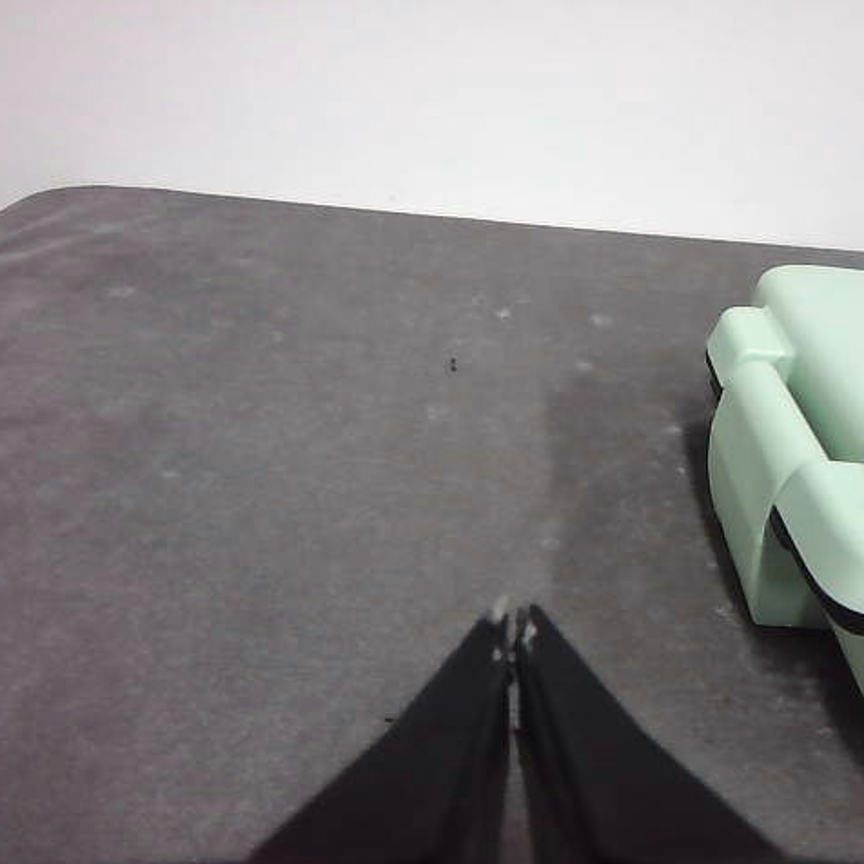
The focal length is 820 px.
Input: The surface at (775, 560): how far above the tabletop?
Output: approximately 0.034 meters
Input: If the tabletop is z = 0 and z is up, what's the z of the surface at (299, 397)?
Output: approximately 0.000 meters
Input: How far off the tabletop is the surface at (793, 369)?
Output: approximately 0.073 meters
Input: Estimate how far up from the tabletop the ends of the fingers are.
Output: approximately 0.122 meters
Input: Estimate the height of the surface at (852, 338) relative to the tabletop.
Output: approximately 0.087 meters
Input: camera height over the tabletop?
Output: approximately 0.211 meters
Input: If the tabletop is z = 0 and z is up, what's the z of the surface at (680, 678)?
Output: approximately 0.000 meters
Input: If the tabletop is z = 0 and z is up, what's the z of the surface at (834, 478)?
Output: approximately 0.077 meters
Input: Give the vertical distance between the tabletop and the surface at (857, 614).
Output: approximately 0.059 meters
